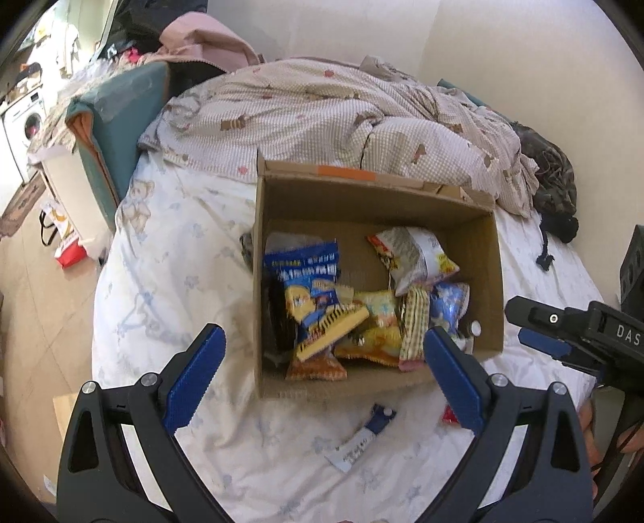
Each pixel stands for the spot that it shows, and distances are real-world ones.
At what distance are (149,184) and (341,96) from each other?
18.51 inches

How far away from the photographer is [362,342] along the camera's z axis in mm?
238

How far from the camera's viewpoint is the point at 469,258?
302 millimetres

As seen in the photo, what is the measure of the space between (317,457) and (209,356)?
0.667ft

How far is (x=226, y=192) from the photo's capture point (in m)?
0.415

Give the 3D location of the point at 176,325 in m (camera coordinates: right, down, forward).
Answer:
(-0.176, 0.081, 0.251)

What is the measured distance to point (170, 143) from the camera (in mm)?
450

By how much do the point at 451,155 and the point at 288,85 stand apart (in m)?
0.414

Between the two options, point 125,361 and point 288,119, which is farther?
point 288,119

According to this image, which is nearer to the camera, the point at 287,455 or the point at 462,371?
the point at 462,371

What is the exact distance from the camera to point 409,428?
23.0 centimetres

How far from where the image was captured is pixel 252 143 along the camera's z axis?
485 mm

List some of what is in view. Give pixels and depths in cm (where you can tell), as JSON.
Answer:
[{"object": "washing machine", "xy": [23, 124]}, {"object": "white-and-red bag", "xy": [411, 254], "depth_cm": 27.3}, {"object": "small blue-and-white packet", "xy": [362, 438], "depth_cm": 20.7}, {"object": "checked bar", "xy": [413, 329], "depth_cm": 23.3}, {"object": "dark garment", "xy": [552, 181]}, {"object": "rumpled beige duvet", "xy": [343, 109], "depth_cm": 46.9}]

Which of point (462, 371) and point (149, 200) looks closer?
point (462, 371)

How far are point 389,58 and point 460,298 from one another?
1.709 meters

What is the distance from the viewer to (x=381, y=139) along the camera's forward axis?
446mm

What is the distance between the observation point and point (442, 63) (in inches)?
44.52

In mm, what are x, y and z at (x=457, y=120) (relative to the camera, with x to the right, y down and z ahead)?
(365, -377, 532)
